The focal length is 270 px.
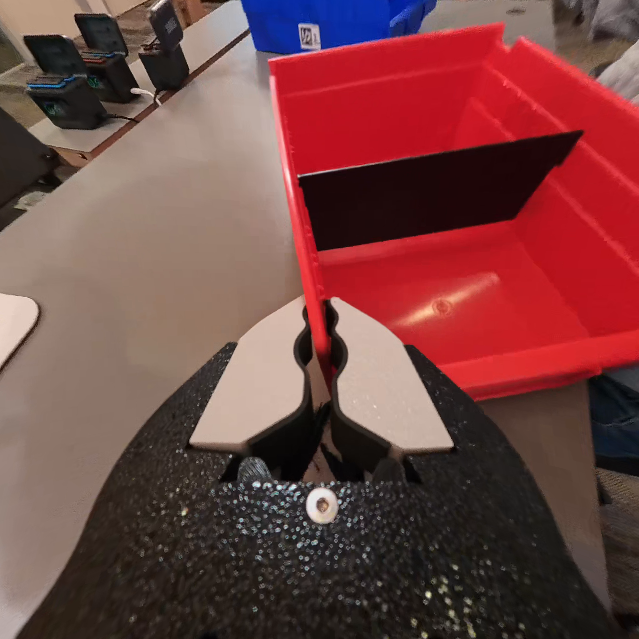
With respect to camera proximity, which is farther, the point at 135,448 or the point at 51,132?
the point at 51,132

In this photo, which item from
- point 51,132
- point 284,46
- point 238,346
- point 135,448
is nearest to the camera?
point 135,448

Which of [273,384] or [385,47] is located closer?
[273,384]

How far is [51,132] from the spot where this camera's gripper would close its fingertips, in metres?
0.57

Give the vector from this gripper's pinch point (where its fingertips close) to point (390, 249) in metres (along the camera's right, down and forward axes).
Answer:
(0.065, -0.055, 0.103)

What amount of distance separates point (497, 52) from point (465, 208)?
0.14m

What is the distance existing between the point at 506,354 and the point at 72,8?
5098 mm

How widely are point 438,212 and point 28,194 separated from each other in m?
0.55

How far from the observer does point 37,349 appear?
0.23 m

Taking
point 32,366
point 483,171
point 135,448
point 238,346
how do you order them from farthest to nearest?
point 32,366 → point 483,171 → point 238,346 → point 135,448

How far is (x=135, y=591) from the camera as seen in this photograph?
40mm

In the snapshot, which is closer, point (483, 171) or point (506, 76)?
point (483, 171)

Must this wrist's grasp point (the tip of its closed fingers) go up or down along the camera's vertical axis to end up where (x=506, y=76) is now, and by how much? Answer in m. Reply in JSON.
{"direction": "up", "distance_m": 0.196}

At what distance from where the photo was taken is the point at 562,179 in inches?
7.79

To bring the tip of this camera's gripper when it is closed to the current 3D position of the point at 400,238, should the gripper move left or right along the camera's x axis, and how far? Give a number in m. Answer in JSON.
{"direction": "right", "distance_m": 0.072}

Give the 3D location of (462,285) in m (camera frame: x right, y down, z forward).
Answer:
(0.120, -0.029, 0.226)

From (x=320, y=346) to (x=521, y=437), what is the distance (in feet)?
0.51

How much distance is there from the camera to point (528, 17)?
50.8 cm

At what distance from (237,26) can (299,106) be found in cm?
60.1

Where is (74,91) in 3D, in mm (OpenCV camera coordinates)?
(-346, -322, 379)

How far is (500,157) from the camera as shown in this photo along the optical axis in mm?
187

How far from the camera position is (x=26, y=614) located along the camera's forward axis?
144mm

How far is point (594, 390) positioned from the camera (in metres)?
0.30

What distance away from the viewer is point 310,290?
4.66 inches

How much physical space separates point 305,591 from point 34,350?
0.996 ft

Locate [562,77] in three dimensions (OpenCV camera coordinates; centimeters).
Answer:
(17.0, -17.0, 18.8)

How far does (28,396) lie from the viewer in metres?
0.21
